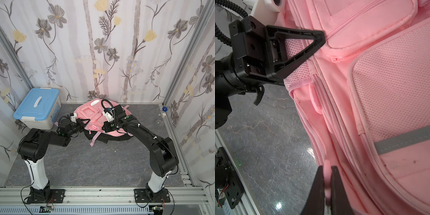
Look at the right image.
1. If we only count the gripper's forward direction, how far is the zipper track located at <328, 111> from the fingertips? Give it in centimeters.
approx. 7 centimeters
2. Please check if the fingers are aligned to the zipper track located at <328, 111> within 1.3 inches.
yes
